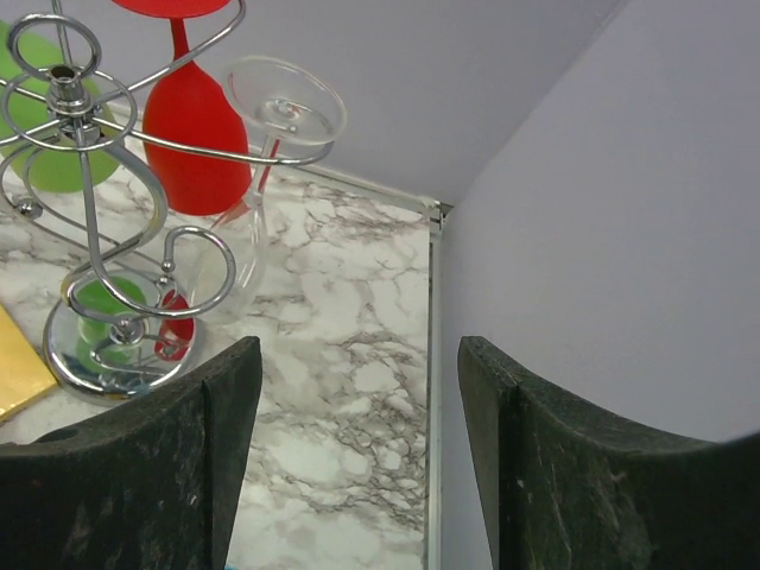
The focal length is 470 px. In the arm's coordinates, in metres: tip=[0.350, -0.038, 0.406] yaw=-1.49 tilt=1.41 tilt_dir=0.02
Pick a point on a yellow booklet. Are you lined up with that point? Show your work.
Yellow booklet: pixel (27, 379)
Spot straight below the gripper: (235, 488)
Offset right in the picture ≈ -0.200 m
Offset up in the picture ≈ 0.085 m
Picture right, in the arm's axes = (cos(yaw), sin(yaw)) = (cos(-1.49), sin(-1.49)) = (0.081, -0.997)
Picture up, in the arm's axes = (-sin(yaw), cos(yaw)) = (0.997, 0.081)
Move = offset right · picture right + offset up · picture up = -0.200 · (0.081, -0.997) + 0.085 · (0.997, 0.081) = (0.069, 0.206) m
Goal = tip + move = (0.350, -0.038) + (0.069, 0.206) = (0.419, 0.168) m
Length of the move = √(0.069² + 0.206²) = 0.217 m
Lined up (within 0.02 m)? 0.217 ≥ 0.02, so no
